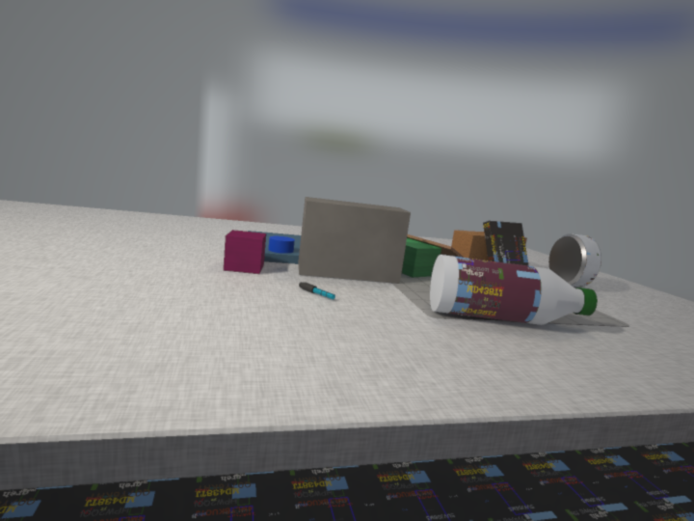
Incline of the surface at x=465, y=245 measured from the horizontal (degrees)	90
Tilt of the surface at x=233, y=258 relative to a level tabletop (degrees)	90
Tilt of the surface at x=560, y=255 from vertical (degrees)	0
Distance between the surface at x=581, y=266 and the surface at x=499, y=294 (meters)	0.30
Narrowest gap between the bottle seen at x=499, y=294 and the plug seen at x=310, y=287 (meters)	0.11
